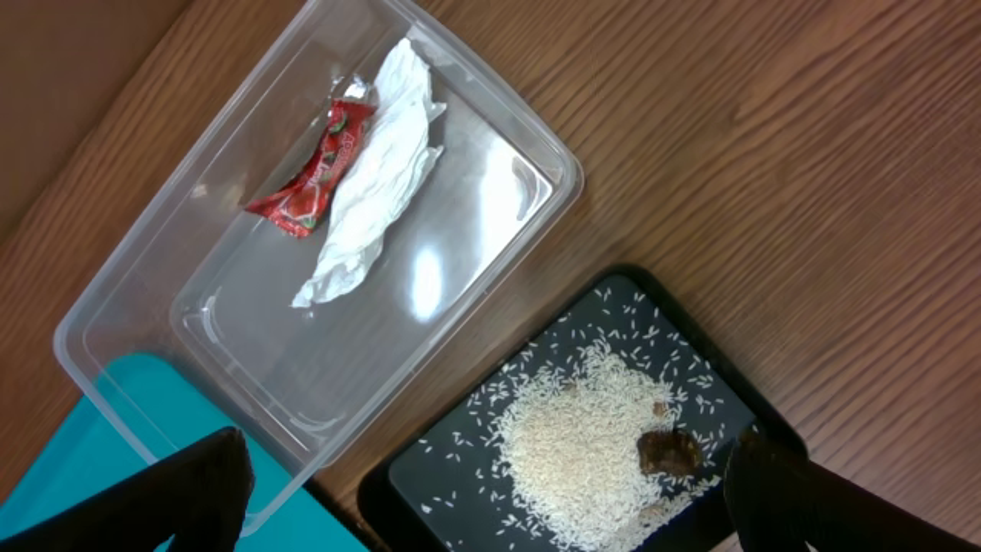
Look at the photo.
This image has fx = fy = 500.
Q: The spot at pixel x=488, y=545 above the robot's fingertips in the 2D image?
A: No.
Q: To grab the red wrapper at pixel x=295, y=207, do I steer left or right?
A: Left.
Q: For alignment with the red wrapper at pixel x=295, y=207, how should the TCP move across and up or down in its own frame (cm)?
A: 15 centimetres to the left, then 4 centimetres down.
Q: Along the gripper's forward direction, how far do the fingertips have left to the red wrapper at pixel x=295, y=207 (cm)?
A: ~29 centimetres.
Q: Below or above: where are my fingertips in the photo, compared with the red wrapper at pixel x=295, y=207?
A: Below.
